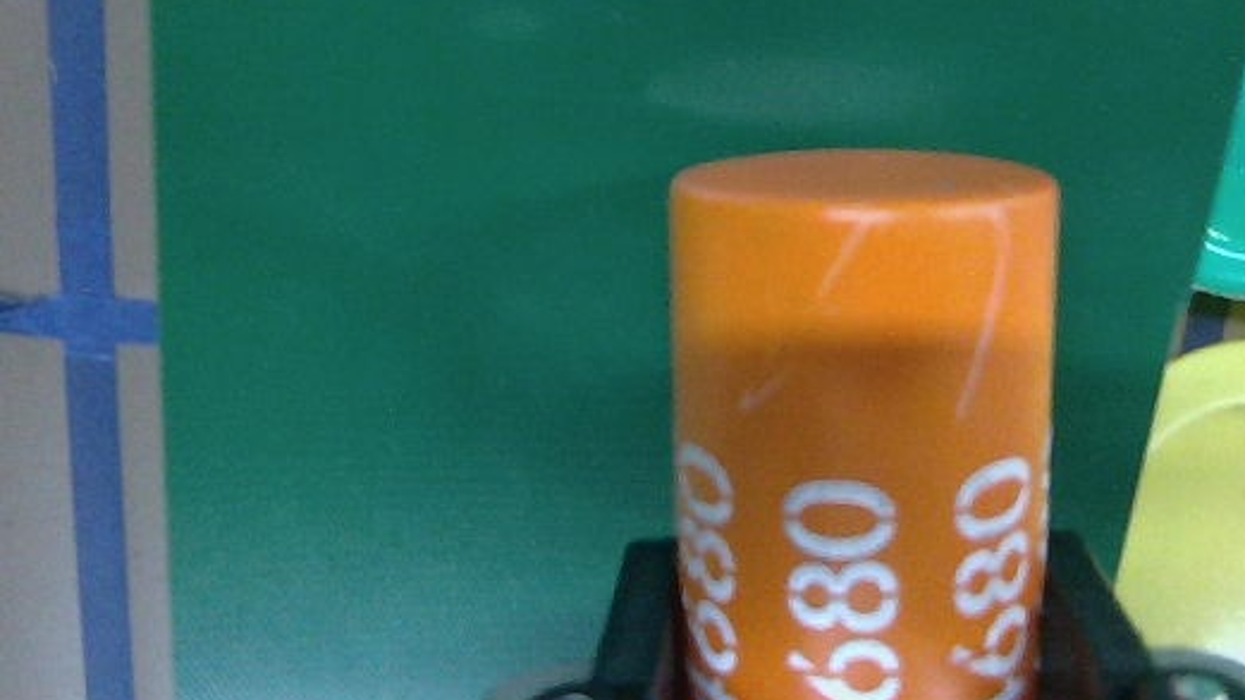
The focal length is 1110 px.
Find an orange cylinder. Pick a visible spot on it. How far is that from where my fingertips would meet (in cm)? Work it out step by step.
Where the fingertips would meet: pixel (851, 598), depth ≈ 16.0 cm
Orange cylinder: pixel (868, 292), depth ≈ 11.5 cm
Forward = object depth - fingertip depth = 11.5 - 16.0 = -4.5 cm
Right of the fingertips ≈ -0.1 cm
Down from the fingertips ≈ -4.8 cm
Total distance = sqrt(forward^2 + right^2 + down^2) = sqrt((-4.5)^2 + (-0.1)^2 + (-4.8)^2) = 6.6 cm
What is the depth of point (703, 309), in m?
0.124
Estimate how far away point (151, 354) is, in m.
0.225
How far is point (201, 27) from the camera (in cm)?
14.2
